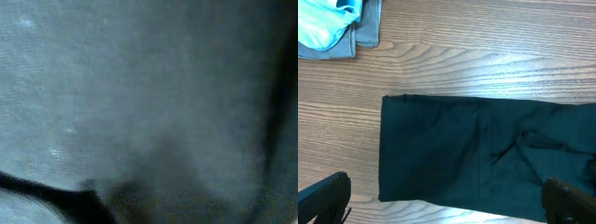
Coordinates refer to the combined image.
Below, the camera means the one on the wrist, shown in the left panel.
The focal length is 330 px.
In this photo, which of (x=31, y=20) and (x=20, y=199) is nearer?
(x=31, y=20)

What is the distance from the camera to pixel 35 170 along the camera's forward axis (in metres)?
0.08

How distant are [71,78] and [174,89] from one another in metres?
0.02

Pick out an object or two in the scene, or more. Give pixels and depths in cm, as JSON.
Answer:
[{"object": "dark fabric", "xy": [122, 82], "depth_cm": 6.4}]

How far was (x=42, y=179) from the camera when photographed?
0.08 metres

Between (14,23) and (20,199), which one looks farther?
(20,199)

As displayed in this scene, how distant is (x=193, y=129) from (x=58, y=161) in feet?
0.12

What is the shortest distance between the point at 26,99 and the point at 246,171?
51 mm

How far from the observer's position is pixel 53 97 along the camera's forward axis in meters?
0.07

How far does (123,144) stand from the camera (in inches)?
2.76

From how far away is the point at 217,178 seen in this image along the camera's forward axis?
6.6 cm

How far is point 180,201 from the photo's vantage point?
71 millimetres

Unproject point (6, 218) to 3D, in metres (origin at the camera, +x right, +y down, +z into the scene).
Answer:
(-0.044, 0.033, 0.099)

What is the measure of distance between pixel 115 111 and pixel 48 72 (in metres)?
0.02

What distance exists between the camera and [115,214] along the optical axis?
0.260ft

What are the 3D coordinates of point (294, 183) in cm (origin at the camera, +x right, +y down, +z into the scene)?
(2.9, 1.4, 6.5)

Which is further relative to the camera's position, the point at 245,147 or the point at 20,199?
the point at 20,199

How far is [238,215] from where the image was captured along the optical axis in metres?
0.07
